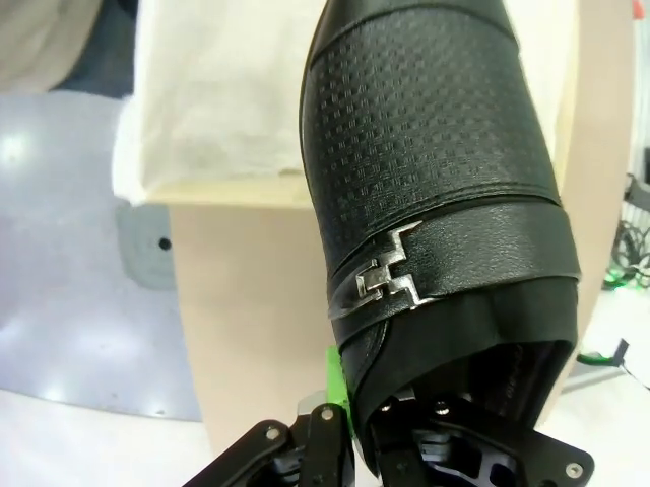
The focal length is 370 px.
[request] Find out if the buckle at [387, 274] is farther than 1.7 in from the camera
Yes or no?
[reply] yes
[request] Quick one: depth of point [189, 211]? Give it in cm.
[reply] about 36.1 cm
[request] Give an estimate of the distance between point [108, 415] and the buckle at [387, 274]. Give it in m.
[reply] about 1.992 m
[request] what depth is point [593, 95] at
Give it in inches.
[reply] about 13.8 in
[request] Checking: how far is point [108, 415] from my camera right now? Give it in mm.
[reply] about 1522 mm
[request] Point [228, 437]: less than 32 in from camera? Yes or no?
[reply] yes
